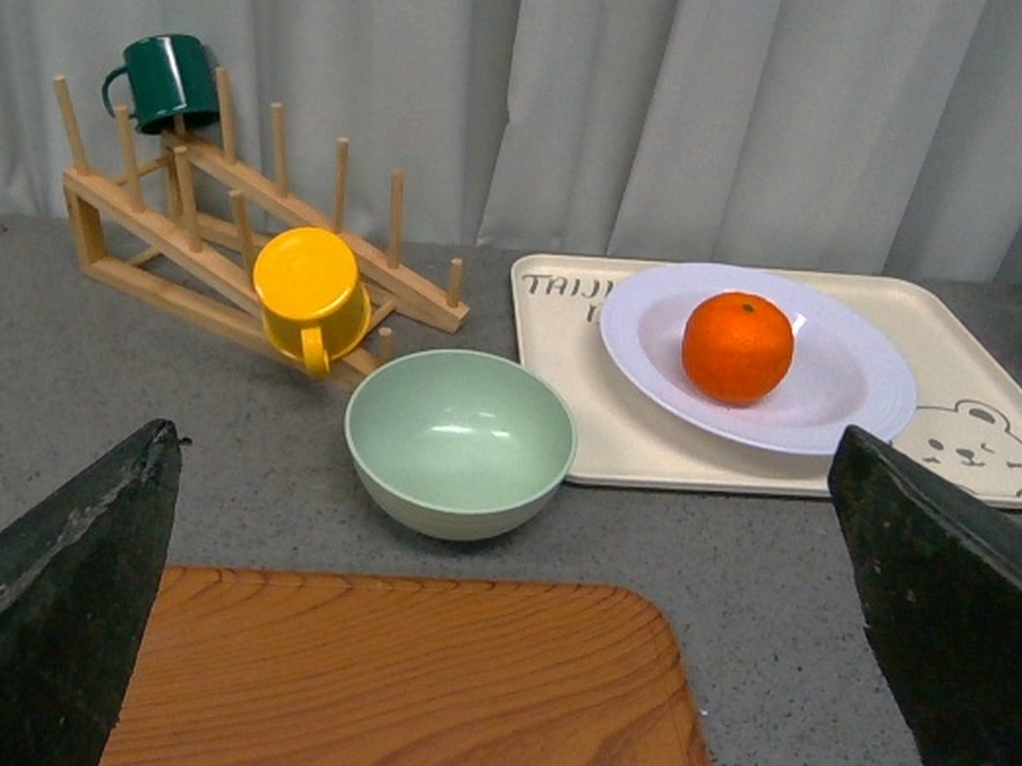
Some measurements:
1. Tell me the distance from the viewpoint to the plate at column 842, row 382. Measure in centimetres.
Depth: 60.1 cm.
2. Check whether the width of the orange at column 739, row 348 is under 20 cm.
Yes.
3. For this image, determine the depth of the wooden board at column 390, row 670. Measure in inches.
14.8 in or so.
